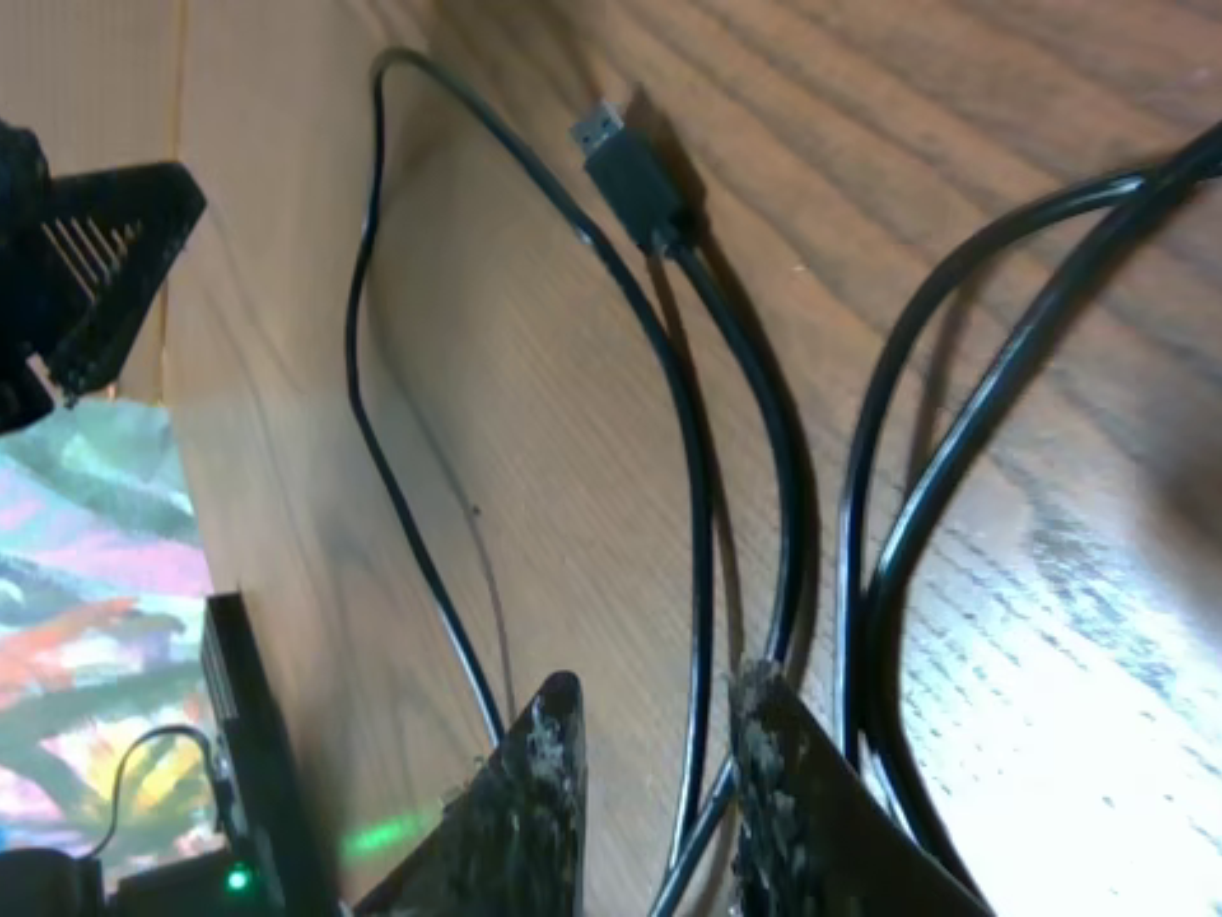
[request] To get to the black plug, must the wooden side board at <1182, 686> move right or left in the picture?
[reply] Left
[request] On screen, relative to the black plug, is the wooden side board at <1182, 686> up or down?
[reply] Down
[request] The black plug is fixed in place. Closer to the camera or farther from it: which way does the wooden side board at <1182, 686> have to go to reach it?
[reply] Farther
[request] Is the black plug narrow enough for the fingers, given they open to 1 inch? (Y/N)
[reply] Y
